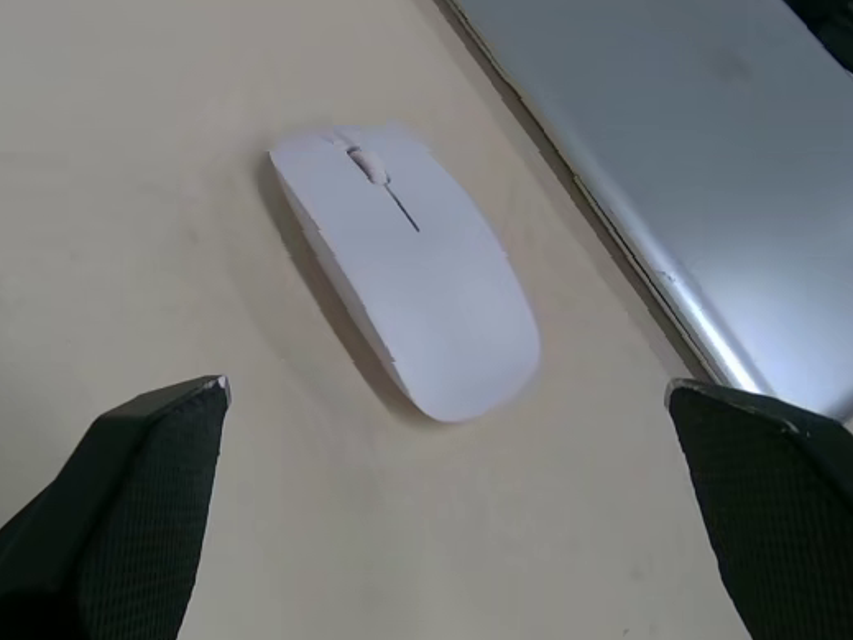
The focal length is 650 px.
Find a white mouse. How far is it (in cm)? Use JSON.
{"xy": [413, 260], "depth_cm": 20.0}
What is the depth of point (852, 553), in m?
0.063
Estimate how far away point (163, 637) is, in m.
0.075
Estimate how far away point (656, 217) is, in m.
0.256
